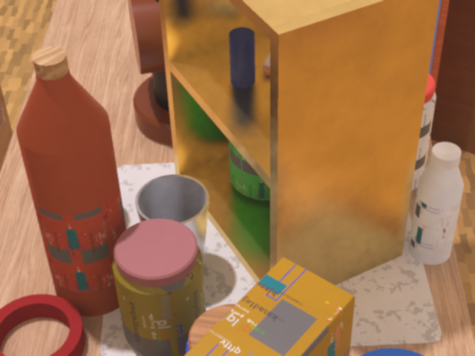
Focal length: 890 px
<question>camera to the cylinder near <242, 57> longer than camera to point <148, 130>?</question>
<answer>No.</answer>
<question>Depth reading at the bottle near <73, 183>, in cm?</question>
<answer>Approximately 83.9 centimetres.</answer>
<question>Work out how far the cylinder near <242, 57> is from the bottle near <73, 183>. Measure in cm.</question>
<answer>Approximately 22.9 centimetres.</answer>
